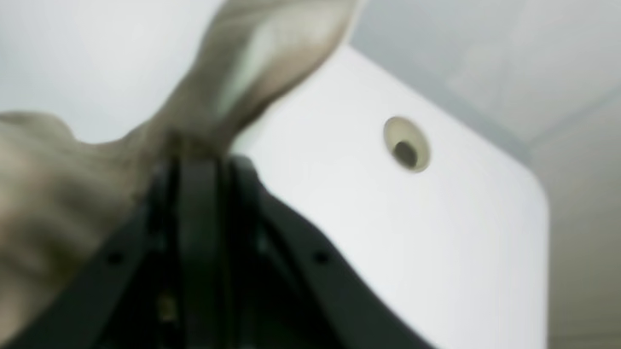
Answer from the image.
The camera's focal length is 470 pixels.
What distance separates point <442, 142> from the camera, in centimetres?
~55.5 cm
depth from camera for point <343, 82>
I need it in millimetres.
~503 mm
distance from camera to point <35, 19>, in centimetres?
~33.2 cm
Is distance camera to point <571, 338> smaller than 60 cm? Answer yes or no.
No
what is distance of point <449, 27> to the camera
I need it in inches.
~22.2 in
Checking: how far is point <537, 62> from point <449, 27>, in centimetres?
~10.8 cm
